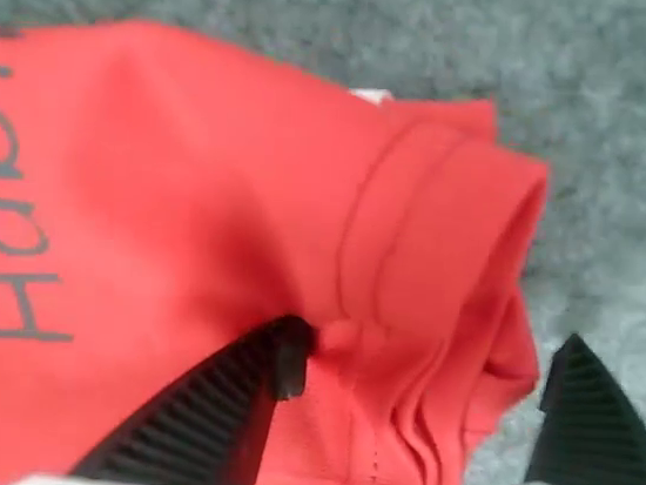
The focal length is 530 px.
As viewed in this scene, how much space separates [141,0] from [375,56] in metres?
0.054

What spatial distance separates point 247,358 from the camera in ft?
0.370

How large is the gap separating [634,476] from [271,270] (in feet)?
0.265

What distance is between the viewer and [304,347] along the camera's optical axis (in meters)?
0.123

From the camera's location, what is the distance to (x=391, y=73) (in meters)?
0.123

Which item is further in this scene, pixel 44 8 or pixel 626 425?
pixel 44 8

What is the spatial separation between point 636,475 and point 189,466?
0.228 feet

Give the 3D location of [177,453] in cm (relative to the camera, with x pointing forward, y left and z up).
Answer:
(8.7, 2.4, -3.5)

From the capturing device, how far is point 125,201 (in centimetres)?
12.5

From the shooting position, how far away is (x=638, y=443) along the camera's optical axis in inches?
3.38

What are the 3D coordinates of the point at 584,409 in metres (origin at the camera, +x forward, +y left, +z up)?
(0.095, -0.047, -0.030)

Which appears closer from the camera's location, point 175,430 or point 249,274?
point 175,430

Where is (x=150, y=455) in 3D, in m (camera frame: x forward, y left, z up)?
(0.086, 0.027, -0.034)

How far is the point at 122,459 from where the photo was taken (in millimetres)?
84

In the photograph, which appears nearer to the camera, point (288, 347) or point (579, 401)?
point (579, 401)

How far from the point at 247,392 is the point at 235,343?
0.016m

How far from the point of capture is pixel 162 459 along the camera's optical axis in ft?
0.281

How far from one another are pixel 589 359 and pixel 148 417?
0.085 meters

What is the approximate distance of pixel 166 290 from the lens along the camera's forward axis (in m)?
0.128

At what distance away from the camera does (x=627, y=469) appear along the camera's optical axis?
8.2 cm

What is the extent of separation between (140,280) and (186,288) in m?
0.011
